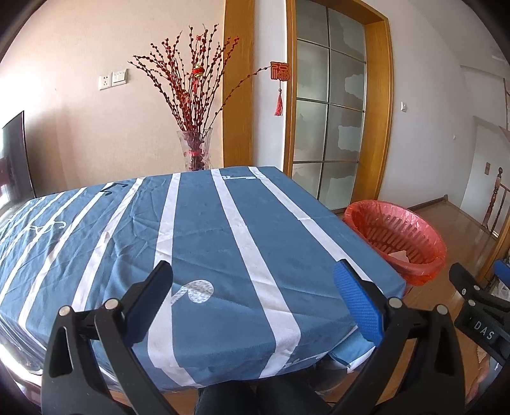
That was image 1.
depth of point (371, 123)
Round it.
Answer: 140 centimetres from the camera.
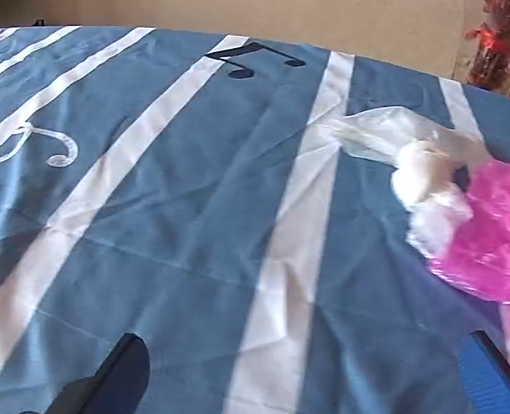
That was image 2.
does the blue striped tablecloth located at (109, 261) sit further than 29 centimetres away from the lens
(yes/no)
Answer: No.
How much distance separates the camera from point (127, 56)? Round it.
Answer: Depth: 42 centimetres.
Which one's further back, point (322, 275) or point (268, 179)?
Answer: Looks like point (268, 179).
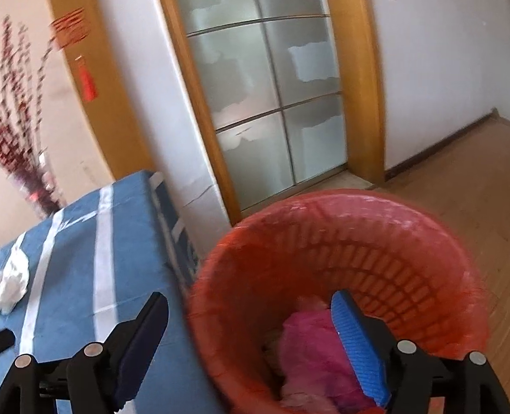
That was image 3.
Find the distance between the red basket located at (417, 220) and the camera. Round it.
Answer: It's 26 centimetres away.
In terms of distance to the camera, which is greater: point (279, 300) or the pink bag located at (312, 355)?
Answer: Probably point (279, 300).
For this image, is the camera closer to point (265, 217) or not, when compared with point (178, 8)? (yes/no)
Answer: Yes.
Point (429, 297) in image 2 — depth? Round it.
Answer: About 19 centimetres from the camera.
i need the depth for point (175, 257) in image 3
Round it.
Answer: The camera is 34 centimetres from point (175, 257) in image 3.
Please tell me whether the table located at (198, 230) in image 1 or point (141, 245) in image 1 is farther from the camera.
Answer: It's the table located at (198, 230) in image 1.
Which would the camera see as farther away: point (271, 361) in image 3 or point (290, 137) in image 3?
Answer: Point (290, 137) in image 3 is further away.
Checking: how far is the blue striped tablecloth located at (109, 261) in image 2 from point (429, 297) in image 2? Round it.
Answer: About 17 centimetres, straight-line.
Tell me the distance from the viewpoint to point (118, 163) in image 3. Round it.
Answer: I'd say 85 centimetres.
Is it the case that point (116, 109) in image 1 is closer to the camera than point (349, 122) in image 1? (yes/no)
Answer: Yes.
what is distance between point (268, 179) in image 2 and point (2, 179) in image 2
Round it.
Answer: Looks like 19 centimetres.
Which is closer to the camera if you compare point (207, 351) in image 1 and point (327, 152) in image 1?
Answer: Point (207, 351) in image 1, by the look of it.
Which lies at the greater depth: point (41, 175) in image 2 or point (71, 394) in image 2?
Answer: The more distant is point (41, 175) in image 2.
